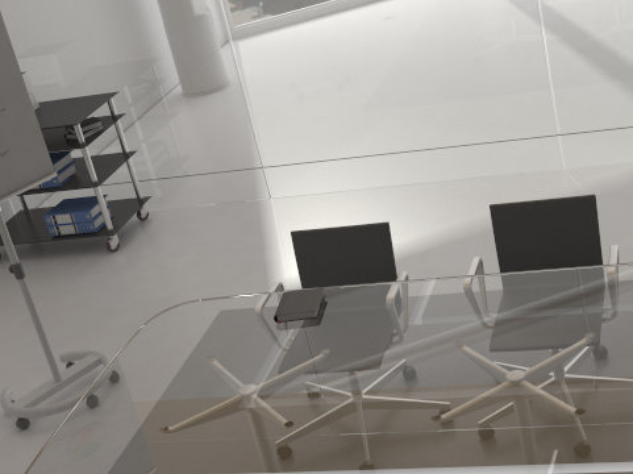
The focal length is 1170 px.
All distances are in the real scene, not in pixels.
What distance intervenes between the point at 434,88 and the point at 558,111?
0.74 metres

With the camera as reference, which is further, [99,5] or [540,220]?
[99,5]

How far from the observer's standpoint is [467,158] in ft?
23.0

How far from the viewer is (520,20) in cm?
655

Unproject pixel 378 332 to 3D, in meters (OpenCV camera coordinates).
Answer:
(0.22, 0.33, 4.04)

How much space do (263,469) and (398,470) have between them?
0.42m

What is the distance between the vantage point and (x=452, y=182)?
279 inches

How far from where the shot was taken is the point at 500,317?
393 cm

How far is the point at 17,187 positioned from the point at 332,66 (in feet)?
7.63

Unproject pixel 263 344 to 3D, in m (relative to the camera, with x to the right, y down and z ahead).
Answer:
(-0.18, 0.38, 4.15)

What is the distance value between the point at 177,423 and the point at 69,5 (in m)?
4.18

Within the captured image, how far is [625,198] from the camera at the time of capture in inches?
248

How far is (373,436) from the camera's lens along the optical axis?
136 inches

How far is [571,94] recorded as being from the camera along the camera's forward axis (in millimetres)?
6652

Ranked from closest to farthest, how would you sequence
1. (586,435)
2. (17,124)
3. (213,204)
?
(586,435)
(17,124)
(213,204)

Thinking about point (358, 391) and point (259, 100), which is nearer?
point (358, 391)

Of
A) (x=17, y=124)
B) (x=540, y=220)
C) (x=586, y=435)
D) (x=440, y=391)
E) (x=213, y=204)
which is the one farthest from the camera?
(x=213, y=204)

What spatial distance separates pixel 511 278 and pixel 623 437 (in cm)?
110

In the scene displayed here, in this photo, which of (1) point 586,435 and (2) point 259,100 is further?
(2) point 259,100

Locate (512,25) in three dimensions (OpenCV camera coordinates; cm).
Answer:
(112, -120, 657)

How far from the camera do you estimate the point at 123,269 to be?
700 cm

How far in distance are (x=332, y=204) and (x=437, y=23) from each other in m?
1.29

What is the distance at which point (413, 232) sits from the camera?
6532 millimetres
